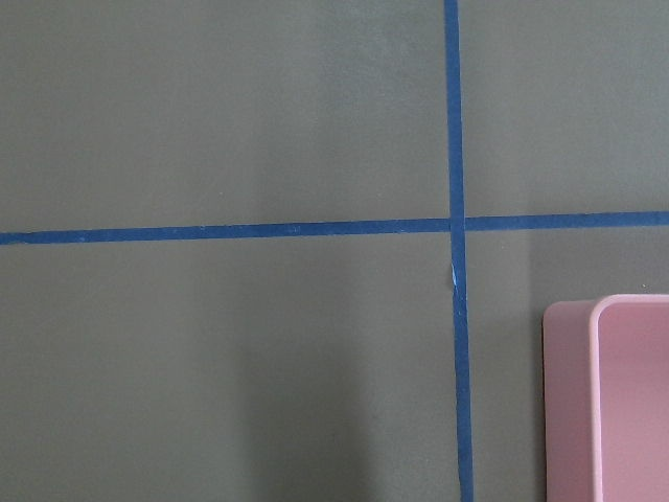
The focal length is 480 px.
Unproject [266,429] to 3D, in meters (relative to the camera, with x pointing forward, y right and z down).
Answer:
(0.360, -0.052, 0.134)

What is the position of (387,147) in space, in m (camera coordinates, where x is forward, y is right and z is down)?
(0.362, 0.038, -0.076)

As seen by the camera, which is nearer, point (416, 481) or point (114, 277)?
point (416, 481)

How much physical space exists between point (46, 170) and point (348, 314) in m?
0.267

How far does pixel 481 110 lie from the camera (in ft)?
1.168

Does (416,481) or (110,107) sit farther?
(110,107)

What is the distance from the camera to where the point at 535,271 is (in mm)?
347

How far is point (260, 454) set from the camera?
359 millimetres

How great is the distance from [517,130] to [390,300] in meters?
0.156

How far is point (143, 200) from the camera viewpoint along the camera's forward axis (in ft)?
1.239

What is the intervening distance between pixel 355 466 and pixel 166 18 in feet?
1.227

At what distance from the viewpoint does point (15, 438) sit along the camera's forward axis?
379mm

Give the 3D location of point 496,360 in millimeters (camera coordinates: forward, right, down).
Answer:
(347, 115, 80)

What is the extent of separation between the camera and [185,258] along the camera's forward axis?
0.372 meters

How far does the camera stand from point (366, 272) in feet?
1.177

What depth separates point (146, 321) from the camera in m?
0.373

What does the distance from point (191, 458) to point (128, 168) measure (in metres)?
0.228

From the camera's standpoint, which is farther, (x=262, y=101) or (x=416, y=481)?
(x=262, y=101)

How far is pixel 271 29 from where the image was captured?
0.374 metres

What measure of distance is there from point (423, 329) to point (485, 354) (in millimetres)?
47

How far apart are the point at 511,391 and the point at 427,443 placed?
0.234 feet
